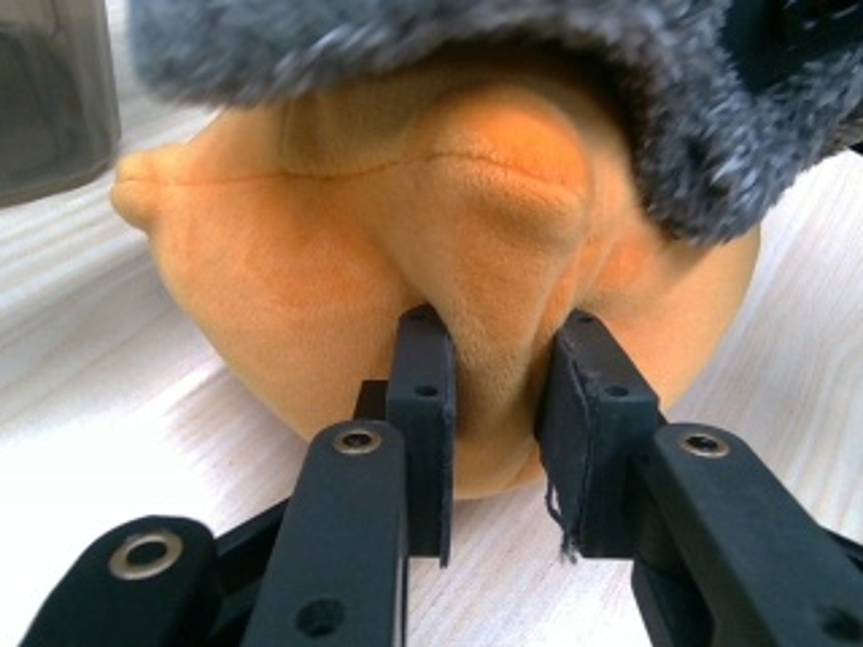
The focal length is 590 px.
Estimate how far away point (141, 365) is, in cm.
16.4
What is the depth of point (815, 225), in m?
0.287
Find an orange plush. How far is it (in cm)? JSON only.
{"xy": [422, 184], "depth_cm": 8.1}
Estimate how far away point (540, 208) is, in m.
0.078
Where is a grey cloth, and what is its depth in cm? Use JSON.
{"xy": [729, 136], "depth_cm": 9.6}
